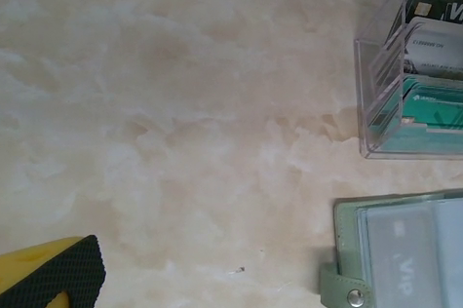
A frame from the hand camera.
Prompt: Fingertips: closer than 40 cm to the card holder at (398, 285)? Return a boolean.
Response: True

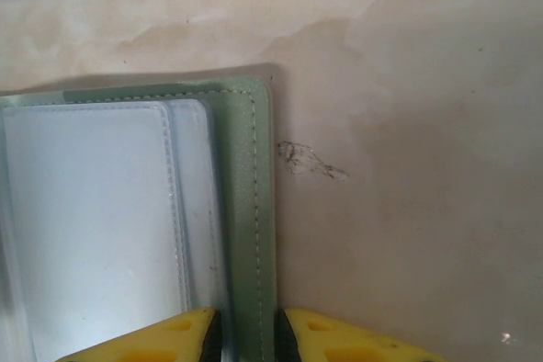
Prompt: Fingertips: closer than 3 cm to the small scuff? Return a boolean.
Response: False

